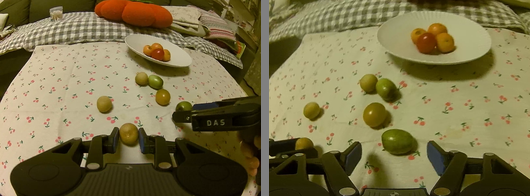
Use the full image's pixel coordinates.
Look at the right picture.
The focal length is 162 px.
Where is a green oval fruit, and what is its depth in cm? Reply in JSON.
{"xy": [397, 141], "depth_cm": 16.1}
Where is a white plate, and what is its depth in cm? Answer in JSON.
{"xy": [394, 42], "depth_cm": 27.8}
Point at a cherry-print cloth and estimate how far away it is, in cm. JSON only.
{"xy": [480, 107], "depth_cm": 19.0}
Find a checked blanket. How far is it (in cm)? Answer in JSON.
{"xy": [362, 10], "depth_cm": 39.5}
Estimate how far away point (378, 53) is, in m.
0.300
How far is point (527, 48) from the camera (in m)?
0.258
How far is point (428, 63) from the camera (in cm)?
20.4
